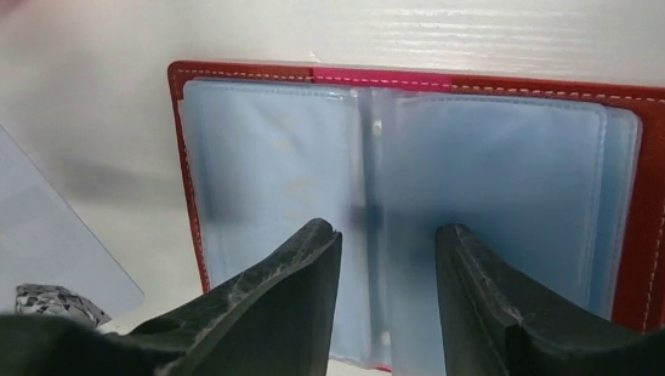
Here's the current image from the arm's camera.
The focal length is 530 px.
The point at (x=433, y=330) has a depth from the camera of 0.164 meters.
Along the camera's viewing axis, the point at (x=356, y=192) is 0.159 meters out.
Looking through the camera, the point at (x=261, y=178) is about 0.175 meters away.
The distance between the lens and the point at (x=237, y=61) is 0.173 meters.
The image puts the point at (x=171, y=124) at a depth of 0.199 meters.
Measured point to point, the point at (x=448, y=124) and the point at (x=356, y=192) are 0.037 meters apart.
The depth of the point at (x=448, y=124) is 0.138 meters.
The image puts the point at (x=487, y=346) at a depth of 0.077 meters.
